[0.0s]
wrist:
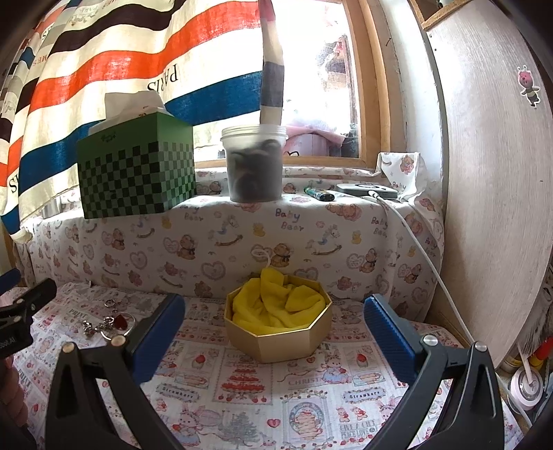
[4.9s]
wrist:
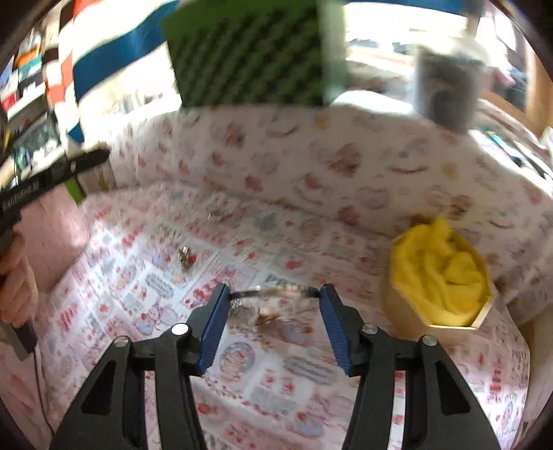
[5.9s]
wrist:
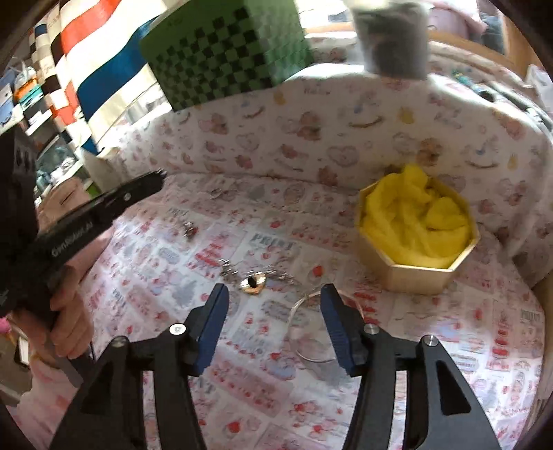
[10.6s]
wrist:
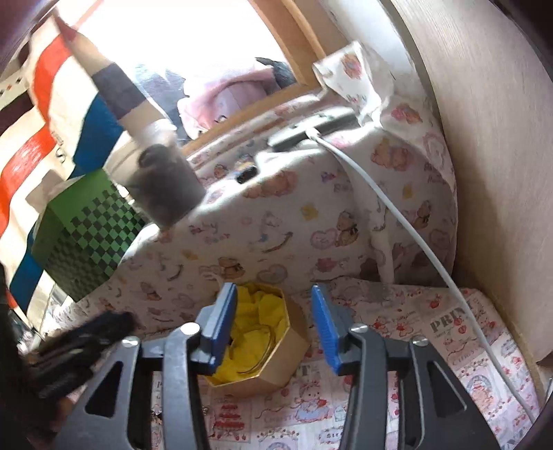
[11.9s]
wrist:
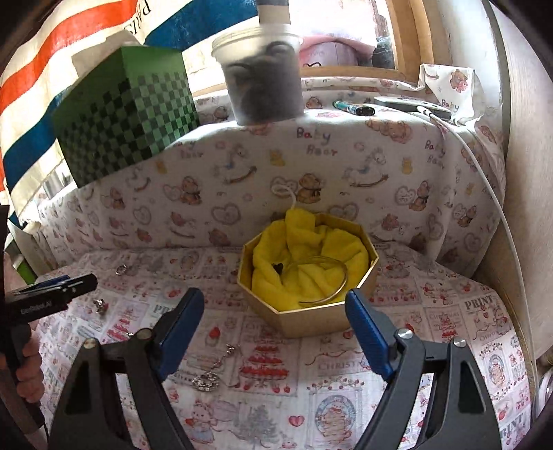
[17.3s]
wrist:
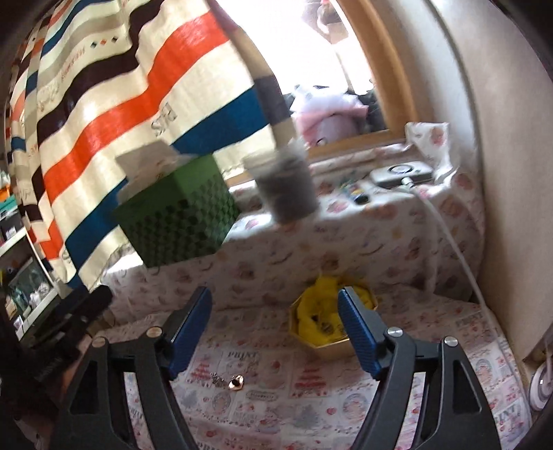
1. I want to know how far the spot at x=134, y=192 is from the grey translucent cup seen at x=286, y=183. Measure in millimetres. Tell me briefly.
Approximately 233 mm.
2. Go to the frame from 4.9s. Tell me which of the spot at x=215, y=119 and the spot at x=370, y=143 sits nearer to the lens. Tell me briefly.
The spot at x=370, y=143, it seems.
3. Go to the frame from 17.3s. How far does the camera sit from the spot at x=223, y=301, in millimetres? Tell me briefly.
386 mm.
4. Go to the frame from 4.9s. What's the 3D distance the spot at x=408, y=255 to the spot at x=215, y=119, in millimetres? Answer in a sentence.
They're about 263 mm apart.
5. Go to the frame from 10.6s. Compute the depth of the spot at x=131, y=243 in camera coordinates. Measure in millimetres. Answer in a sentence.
The camera is 267 mm from the spot at x=131, y=243.
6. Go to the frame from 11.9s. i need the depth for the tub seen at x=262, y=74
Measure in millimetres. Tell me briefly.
Around 157 mm.
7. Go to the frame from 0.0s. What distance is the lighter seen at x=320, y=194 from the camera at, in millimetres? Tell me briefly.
Estimated at 281 mm.
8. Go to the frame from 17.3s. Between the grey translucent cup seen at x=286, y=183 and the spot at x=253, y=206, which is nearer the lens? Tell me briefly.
Closer: the grey translucent cup seen at x=286, y=183
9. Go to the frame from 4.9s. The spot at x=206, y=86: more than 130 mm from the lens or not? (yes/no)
yes
